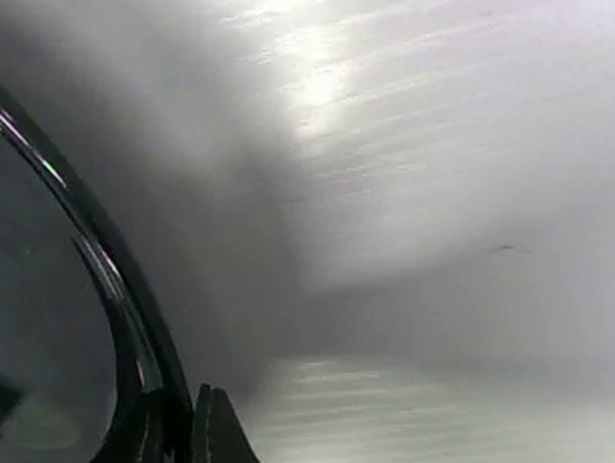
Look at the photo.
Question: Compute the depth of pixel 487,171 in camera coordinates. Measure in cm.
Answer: about 12.9cm

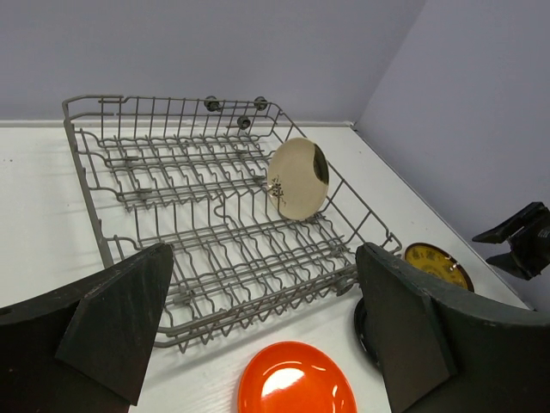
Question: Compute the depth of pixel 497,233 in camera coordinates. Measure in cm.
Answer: about 58.4cm

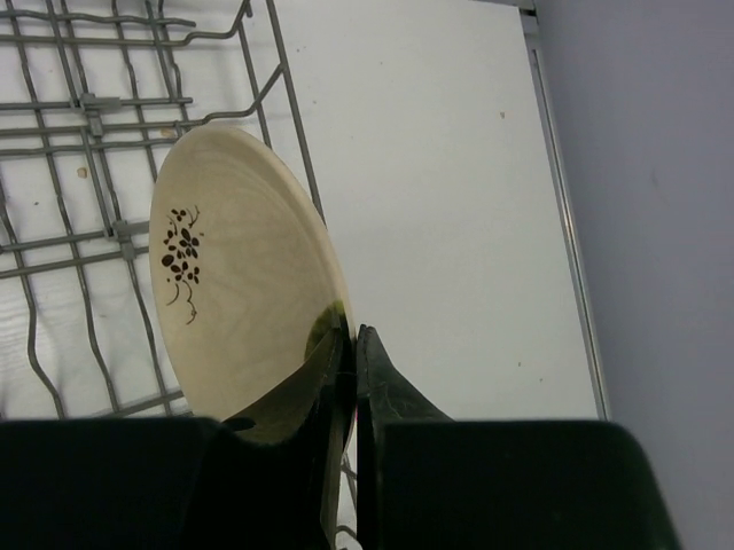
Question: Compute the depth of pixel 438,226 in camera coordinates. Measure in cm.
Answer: about 42.2cm

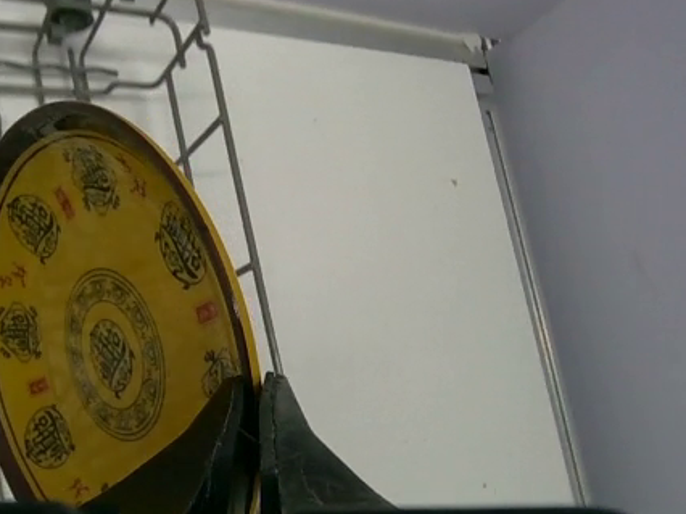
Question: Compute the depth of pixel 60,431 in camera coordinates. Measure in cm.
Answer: about 20.3cm

